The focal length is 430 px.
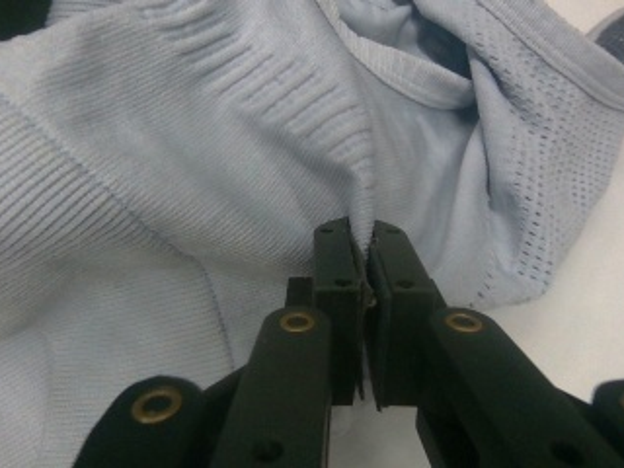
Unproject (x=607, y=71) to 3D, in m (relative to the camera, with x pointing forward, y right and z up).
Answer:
(0.157, 0.111, 0.061)

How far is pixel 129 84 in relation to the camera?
107 mm

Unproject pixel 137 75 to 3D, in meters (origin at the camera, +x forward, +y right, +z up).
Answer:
(0.109, -0.045, 0.041)

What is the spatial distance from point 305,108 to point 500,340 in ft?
0.287

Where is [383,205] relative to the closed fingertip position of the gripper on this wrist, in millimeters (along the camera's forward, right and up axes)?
(43, 17, 17)

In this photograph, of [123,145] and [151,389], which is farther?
[123,145]

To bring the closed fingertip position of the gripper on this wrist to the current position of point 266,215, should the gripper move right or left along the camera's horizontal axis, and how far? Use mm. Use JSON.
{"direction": "left", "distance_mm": 23}

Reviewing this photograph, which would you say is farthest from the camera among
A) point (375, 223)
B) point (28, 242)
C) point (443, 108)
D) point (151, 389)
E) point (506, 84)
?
point (443, 108)

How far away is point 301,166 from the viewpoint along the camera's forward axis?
13.2 cm

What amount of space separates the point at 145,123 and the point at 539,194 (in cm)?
14.0

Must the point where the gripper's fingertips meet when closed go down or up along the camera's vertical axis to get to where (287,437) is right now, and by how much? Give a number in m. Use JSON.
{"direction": "down", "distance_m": 0.017}

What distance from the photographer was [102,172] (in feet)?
0.311

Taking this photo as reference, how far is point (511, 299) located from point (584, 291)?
4.3cm

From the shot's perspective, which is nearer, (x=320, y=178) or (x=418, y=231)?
(x=320, y=178)

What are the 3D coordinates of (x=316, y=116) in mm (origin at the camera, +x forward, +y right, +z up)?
(127, 1, 35)

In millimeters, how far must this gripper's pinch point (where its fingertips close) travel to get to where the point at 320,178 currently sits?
32

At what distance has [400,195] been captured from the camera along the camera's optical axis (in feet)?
0.541

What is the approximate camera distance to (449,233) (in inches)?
6.73

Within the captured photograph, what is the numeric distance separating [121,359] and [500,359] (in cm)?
11.1

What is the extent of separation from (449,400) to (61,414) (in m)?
0.111

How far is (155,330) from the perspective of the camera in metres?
0.133

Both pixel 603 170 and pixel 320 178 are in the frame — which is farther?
pixel 603 170

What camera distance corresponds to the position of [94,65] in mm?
100

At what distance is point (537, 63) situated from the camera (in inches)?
6.31

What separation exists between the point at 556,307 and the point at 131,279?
0.168 metres

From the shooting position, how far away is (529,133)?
16.3cm

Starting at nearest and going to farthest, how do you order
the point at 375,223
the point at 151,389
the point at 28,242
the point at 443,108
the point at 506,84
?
the point at 151,389
the point at 28,242
the point at 375,223
the point at 506,84
the point at 443,108
